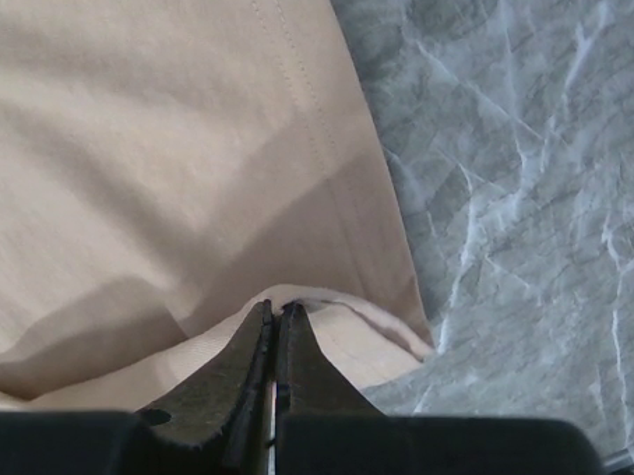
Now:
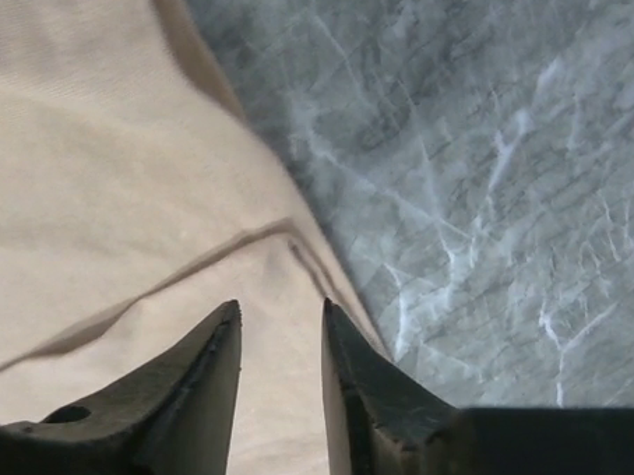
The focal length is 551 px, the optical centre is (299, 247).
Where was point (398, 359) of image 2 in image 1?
[462, 274]
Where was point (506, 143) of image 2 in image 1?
[585, 36]
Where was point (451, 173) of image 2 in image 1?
[531, 68]
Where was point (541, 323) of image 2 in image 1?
[603, 239]
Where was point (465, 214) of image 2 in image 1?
[541, 113]
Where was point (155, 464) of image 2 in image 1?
on the gripper
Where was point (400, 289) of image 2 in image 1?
[471, 194]
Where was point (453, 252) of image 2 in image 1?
[525, 154]
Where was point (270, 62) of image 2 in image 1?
out of view
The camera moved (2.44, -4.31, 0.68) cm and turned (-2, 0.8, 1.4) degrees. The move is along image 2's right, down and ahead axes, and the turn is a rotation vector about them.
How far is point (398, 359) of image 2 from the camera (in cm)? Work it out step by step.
In image 1: (462, 274)
Lens distortion: small
Corrected for the turn = (462, 274) rotated by (2, -0.8, -1.4) degrees = (454, 251)
Disparity in y = 251 - 359 = -108 px
Pixels from centre = 251 - 247 = 4 px
Depth = (focal length · move down - pixels from centre · move ahead) / disparity = (551 · (-4.31) - 4 · 0.68) / (-108) = (-2374.81 - 2.72) / (-108) = -2377.53 / (-108) = 22.0 cm
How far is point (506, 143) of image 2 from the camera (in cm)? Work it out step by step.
In image 1: (585, 36)
Lens distortion: small
Corrected for the turn = (585, 36) rotated by (2, -0.8, -1.4) degrees = (574, 8)
Disparity in y = 8 - 143 = -135 px
Pixels from centre = 8 - 247 = -239 px
Depth = (focal length · move down - pixels from centre · move ahead) / disparity = (551 · (-4.31) - (-239) · 0.68) / (-135) = (-2374.81 - (-162.52)) / (-135) = -2212.29 / (-135) = 16.4 cm
